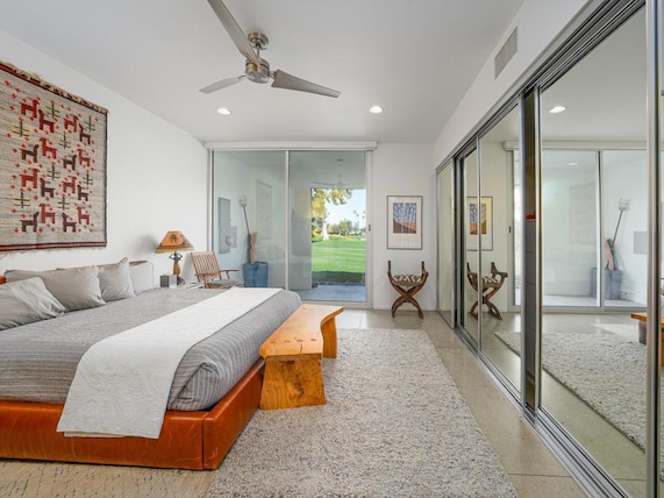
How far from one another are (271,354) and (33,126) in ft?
9.40

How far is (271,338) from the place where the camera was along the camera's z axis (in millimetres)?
2268

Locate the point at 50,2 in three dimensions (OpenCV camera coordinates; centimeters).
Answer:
(-197, -173, 224)

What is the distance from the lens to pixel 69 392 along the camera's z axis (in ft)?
5.31

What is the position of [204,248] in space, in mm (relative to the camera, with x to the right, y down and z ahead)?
(-2196, -8, 5415)

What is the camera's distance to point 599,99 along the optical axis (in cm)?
151

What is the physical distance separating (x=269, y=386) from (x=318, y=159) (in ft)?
13.2

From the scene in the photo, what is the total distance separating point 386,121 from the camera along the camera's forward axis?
424cm

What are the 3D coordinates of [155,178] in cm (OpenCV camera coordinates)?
(-235, -94, 422)

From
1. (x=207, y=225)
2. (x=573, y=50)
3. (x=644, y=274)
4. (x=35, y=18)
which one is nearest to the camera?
(x=644, y=274)

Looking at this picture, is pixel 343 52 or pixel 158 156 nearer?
pixel 343 52

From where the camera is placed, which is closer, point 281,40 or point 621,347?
point 621,347

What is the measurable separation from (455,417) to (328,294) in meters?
3.50

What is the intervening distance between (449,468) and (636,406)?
874mm

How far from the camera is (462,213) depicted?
3902mm

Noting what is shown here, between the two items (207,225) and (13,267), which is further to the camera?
(207,225)

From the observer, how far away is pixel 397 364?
113 inches

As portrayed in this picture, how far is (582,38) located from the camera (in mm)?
1530

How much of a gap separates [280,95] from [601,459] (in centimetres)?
392

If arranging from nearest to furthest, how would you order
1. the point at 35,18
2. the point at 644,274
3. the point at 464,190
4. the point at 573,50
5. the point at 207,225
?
the point at 644,274, the point at 573,50, the point at 35,18, the point at 464,190, the point at 207,225

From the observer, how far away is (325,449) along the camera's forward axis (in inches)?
67.9

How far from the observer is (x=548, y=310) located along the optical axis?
6.15 feet

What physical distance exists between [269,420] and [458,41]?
3186 mm
